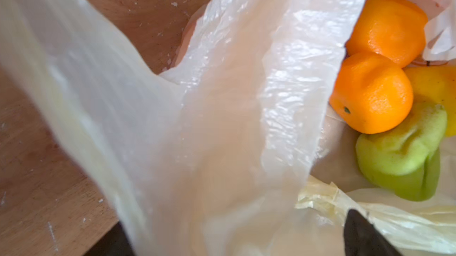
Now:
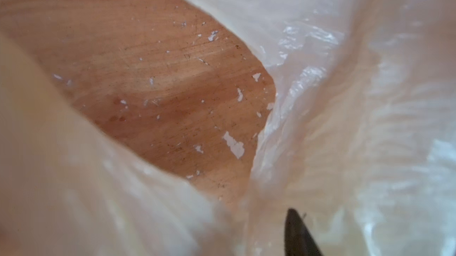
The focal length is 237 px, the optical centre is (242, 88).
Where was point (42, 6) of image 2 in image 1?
out of view
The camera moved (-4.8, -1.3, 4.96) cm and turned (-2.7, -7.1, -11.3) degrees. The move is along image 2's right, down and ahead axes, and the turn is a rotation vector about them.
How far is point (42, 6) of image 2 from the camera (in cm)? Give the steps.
In image 1: out of view, so can't triangulate
Depth: about 15.2 cm
